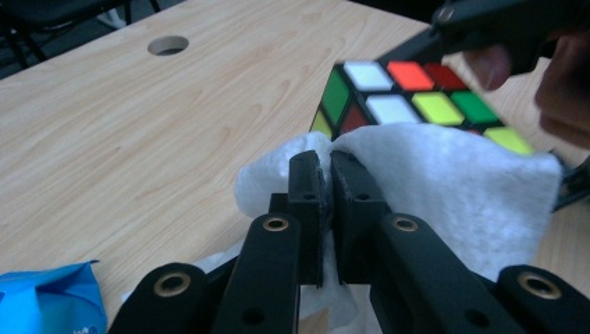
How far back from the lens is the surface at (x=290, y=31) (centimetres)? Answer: 39.6 centimetres
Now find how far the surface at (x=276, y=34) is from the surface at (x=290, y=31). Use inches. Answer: 0.8 inches
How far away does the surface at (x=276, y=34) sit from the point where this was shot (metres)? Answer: 0.392 metres
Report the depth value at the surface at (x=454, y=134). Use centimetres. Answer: 7.8 centimetres
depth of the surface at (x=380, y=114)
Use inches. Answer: 3.5 inches
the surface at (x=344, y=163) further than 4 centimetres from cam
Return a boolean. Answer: true
